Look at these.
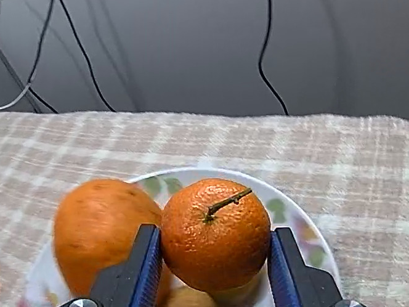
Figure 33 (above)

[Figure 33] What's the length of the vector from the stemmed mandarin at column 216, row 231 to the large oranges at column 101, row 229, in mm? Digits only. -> 70
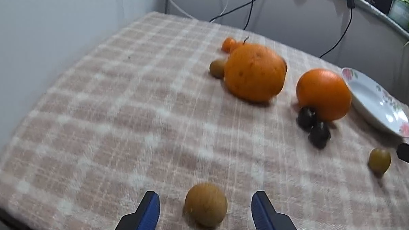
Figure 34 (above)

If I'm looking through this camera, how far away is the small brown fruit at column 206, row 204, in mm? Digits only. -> 131
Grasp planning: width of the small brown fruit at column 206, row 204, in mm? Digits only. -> 30
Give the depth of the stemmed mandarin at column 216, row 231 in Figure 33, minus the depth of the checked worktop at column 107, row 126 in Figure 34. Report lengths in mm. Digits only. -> -83
